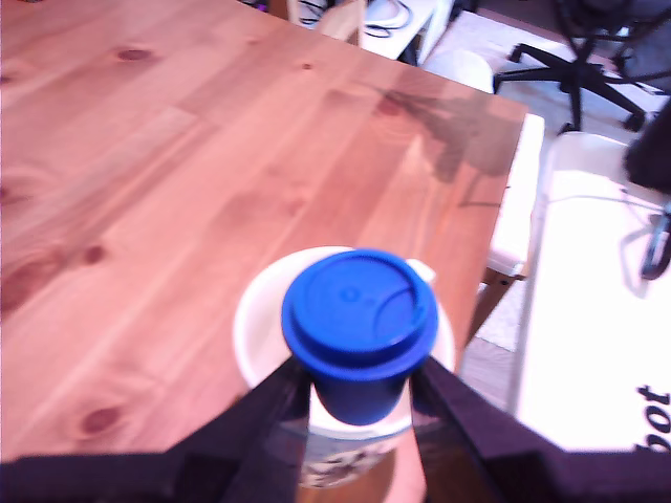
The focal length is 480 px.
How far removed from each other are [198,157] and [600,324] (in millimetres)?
289

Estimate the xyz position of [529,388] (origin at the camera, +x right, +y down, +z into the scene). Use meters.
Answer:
(0.104, 0.073, 0.254)

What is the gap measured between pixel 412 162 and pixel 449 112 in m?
0.095

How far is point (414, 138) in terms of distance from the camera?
16.23 inches

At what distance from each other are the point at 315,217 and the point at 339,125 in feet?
0.376

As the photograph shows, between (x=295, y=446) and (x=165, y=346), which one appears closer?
(x=295, y=446)

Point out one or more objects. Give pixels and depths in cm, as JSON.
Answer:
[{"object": "coffee cup", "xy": [255, 343], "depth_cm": 17.7}]

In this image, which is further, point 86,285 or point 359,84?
point 359,84

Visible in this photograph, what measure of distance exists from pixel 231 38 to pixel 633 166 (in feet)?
1.246

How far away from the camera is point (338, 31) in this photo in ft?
2.641

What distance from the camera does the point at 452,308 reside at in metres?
0.299

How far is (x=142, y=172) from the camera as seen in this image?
328 millimetres

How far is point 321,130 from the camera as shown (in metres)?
0.396

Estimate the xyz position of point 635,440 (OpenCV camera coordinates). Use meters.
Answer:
(0.154, 0.097, 0.244)

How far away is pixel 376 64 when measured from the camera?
48.4 centimetres

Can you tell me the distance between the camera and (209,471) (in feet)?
0.213

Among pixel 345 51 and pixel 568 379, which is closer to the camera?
pixel 568 379

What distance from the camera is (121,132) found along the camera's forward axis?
0.350 m
